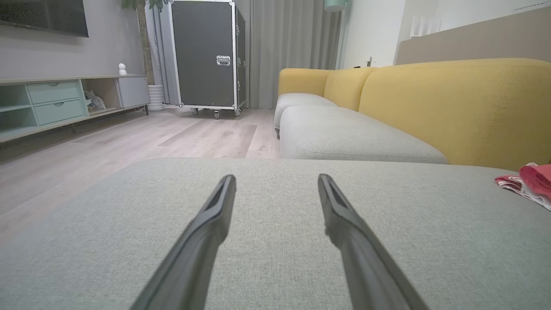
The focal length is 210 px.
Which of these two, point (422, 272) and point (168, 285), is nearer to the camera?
point (168, 285)

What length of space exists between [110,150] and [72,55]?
1278 mm

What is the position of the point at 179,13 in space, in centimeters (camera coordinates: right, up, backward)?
(-104.9, 164.0, -223.1)

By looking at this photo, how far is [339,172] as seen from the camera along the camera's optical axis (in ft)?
1.400

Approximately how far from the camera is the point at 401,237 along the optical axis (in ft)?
0.849

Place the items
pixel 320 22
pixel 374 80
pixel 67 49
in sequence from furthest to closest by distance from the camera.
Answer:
1. pixel 320 22
2. pixel 67 49
3. pixel 374 80

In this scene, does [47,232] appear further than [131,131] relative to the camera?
No

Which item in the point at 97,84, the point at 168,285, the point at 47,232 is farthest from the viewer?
the point at 97,84

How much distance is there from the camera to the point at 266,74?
3515 millimetres

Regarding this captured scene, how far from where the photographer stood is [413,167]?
48.0 centimetres

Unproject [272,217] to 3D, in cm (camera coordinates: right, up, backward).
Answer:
(-0.4, -7.2, -28.6)

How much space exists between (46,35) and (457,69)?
290.6 centimetres

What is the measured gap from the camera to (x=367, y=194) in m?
0.343

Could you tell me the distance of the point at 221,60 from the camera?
241.8 centimetres

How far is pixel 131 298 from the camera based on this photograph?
185 millimetres

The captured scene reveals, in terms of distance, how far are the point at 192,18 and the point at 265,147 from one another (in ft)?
5.742

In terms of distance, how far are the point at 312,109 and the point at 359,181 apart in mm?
1043

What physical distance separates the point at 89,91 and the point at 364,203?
9.164 feet

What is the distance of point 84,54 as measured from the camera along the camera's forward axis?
2.061 metres

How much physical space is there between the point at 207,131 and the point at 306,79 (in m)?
1.474

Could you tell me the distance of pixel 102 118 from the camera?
2.431 metres

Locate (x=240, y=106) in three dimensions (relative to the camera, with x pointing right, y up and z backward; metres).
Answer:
(-0.479, 0.788, -2.872)
